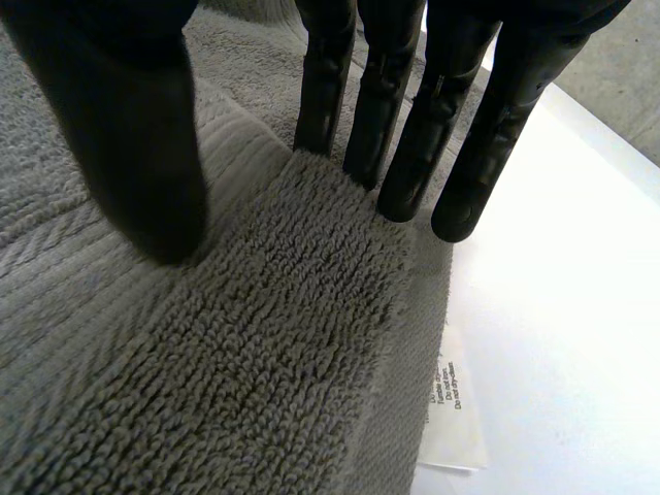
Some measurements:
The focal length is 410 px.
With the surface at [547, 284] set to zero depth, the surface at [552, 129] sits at 18 cm.
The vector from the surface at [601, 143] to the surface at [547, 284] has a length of 32 cm.
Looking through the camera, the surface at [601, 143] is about 44 cm away.
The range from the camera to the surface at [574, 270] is 23 cm.
